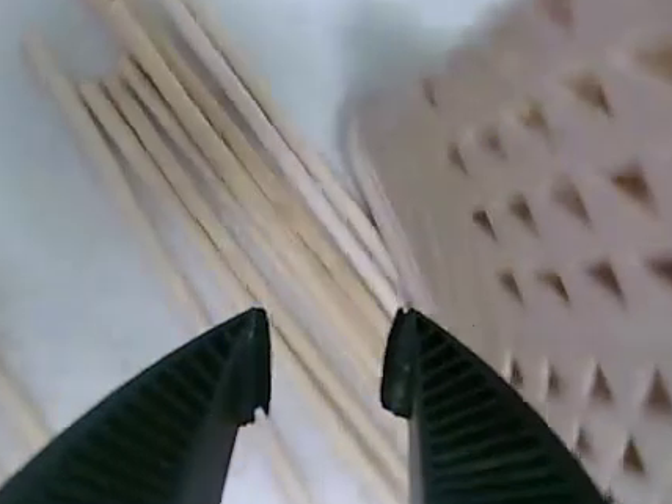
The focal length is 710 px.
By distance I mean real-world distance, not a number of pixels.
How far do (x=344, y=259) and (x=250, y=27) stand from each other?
0.237ft

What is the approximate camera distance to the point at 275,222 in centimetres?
19.8

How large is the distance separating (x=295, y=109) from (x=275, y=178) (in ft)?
0.070

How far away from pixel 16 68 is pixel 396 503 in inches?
6.16

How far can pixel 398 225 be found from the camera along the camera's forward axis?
20.0 centimetres

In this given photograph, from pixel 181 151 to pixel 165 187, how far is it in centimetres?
1.1

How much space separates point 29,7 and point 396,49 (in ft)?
0.342

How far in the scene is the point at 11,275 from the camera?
180mm

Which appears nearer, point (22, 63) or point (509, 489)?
point (509, 489)

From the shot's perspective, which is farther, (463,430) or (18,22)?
(18,22)

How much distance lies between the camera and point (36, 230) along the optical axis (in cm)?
18.2

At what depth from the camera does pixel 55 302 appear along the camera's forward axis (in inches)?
7.16

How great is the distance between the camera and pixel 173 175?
192 mm

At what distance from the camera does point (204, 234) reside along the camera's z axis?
19.3 centimetres

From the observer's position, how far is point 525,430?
0.326 feet

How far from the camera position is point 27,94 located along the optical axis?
18.5 centimetres

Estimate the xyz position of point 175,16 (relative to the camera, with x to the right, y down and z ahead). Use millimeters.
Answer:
(-45, -67, 196)

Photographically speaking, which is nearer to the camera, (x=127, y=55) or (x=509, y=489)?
(x=509, y=489)

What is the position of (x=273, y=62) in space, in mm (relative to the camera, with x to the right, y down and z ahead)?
(-18, -55, 202)

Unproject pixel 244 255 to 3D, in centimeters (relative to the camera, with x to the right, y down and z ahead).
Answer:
(-2.5, 0.1, 19.5)

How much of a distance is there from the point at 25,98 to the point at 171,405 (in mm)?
117
